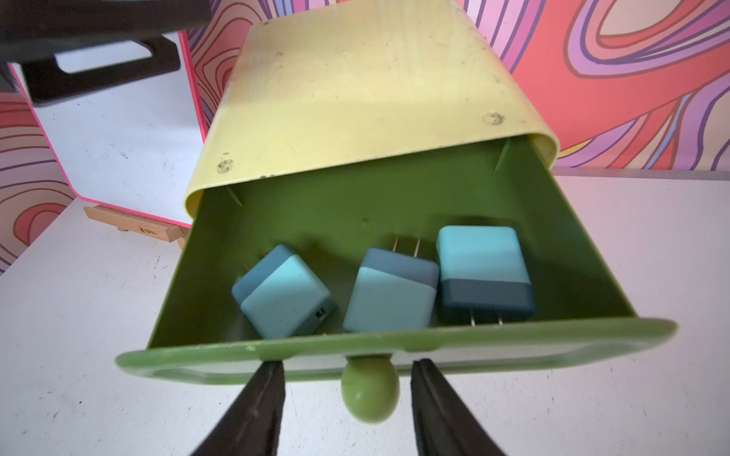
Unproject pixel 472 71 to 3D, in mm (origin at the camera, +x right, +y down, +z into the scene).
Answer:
(66, -90, 161)

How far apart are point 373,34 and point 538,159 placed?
14.9cm

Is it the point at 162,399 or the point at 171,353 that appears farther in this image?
the point at 162,399

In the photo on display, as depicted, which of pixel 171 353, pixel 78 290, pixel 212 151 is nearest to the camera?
pixel 171 353

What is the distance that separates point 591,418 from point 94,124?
63.8cm

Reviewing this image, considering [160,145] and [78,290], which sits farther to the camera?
[78,290]

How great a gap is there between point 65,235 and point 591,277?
0.727 meters

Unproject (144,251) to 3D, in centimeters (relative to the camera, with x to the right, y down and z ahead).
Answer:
(-36.0, 3.6, 40.3)

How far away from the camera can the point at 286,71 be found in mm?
189

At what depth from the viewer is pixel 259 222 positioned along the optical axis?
0.596 feet

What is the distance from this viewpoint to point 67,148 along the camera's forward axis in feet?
1.208

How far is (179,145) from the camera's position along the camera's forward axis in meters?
0.291

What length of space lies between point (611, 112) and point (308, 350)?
0.472m

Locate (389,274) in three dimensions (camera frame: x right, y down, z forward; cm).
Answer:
(1.3, 2.4, 14.1)

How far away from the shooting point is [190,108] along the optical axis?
268mm

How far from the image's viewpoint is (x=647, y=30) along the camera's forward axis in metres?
0.291

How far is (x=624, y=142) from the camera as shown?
374 mm

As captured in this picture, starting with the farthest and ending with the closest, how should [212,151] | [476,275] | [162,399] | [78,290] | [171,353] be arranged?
[78,290] → [162,399] → [212,151] → [476,275] → [171,353]

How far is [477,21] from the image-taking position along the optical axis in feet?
1.006

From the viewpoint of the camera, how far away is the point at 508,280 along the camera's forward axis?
0.134m

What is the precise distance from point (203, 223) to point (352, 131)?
108 millimetres

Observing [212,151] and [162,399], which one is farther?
[162,399]
